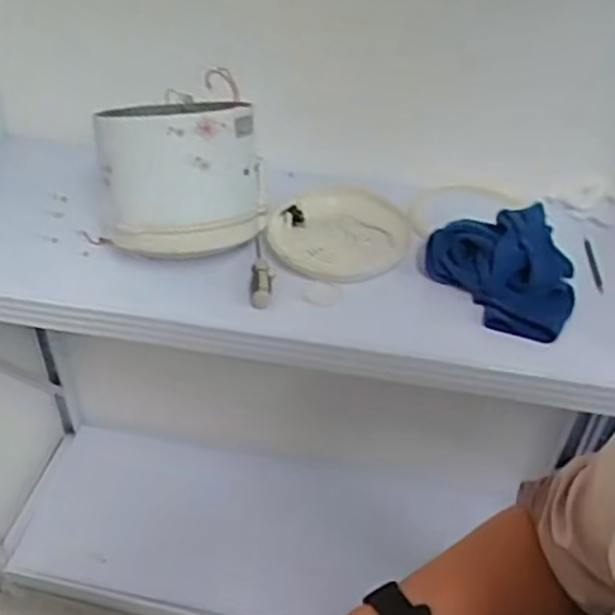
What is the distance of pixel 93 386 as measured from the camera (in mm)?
1848

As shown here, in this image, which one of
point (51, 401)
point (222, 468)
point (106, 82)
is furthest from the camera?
point (222, 468)

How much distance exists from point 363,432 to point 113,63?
1169 millimetres

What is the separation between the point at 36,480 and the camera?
1.82 metres

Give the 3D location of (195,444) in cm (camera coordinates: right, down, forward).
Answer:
(-29.9, 36.7, 189.3)

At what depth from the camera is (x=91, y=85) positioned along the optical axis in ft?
4.15

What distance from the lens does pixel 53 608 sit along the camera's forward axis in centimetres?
167.8

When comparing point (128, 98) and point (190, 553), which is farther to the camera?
point (190, 553)

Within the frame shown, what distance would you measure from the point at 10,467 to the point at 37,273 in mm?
897

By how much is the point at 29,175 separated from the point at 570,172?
98.2 centimetres

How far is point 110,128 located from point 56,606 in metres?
1.27

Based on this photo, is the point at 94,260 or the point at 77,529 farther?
the point at 77,529

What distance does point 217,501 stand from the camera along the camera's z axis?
6.503ft

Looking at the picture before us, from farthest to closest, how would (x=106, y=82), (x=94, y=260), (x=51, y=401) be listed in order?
1. (x=51, y=401)
2. (x=106, y=82)
3. (x=94, y=260)

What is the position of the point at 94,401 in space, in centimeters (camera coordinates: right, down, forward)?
(-56.1, 24.8, 186.1)

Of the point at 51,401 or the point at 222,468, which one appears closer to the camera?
the point at 51,401

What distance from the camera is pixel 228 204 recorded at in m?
1.01

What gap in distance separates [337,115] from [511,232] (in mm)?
353

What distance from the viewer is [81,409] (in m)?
1.85

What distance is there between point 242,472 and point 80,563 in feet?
1.59

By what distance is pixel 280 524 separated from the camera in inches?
80.42

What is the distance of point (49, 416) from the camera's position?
1771 mm

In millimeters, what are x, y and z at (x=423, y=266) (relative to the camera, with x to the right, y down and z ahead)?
(164, -58, 1017)
